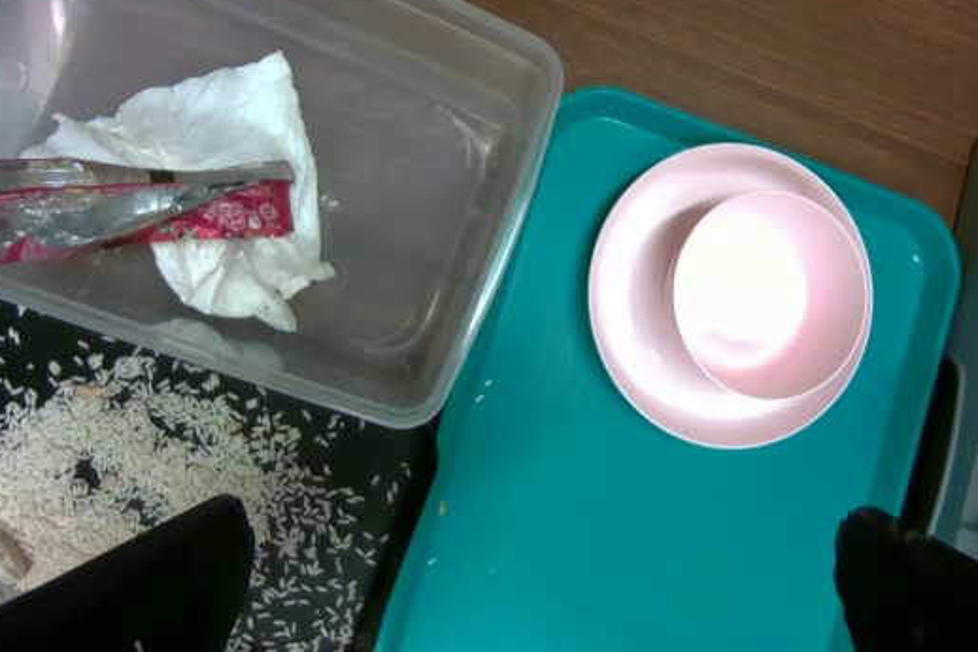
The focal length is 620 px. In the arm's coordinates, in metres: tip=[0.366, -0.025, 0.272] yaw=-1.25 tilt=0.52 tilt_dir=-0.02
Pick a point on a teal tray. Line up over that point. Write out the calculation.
Teal tray: pixel (614, 537)
Going straight down, the gripper lands at: (459, 383)
Offset right in the picture ≈ 0.097 m
Offset up in the picture ≈ -0.096 m
Picture right, in the arm's axes = (cos(yaw), sin(yaw)) = (cos(-1.25), sin(-1.25)) = (0.315, -0.949)
Picture up, in the arm's axes = (-sin(yaw), cos(yaw)) = (0.949, 0.315)
Move = offset right * picture right + offset up * picture up = 0.097 * (0.315, -0.949) + (-0.096) * (0.949, 0.315) = (-0.061, -0.122) m
Goal = tip + move = (0.366, -0.025) + (-0.061, -0.122) = (0.305, -0.147) m
Distance to move = sqrt((-0.061)^2 + (-0.122)^2) = 0.136 m
Lined up before moving (within 0.02 m)? 0.136 >= 0.02, so no
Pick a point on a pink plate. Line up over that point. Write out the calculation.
Pink plate: pixel (707, 414)
Going straight down, the gripper lands at: (459, 383)
Offset right in the picture ≈ 0.152 m
Offset up in the picture ≈ -0.019 m
Picture right, in the arm's axes = (cos(yaw), sin(yaw)) = (cos(-1.25), sin(-1.25)) = (0.315, -0.949)
Picture up, in the arm's axes = (-sin(yaw), cos(yaw)) = (0.949, 0.315)
Move = offset right * picture right + offset up * picture up = 0.152 * (0.315, -0.949) + (-0.019) * (0.949, 0.315) = (0.030, -0.150) m
Goal = tip + move = (0.366, -0.025) + (0.030, -0.150) = (0.396, -0.175) m
Distance to move = sqrt(0.030^2 + (-0.150)^2) = 0.153 m
Lined up before moving (within 0.02 m)? 0.153 >= 0.02, so no
